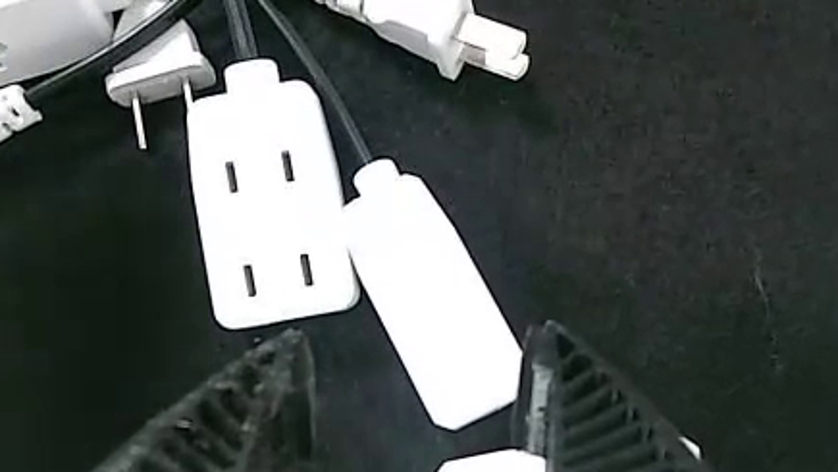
the two-way strip near x=274, y=201 depth (from camera) ... 6.9 in
width across the flat white connector near x=424, y=289 ... 0.8 in
the flat white connector near x=424, y=289 tip-to-tip length ... 2.2 in
the long-bodied plug near x=424, y=16 depth (from camera) ... 7.3 in
the flat white connector near x=424, y=289 → the two-way strip near x=274, y=201 length ... 1.4 in
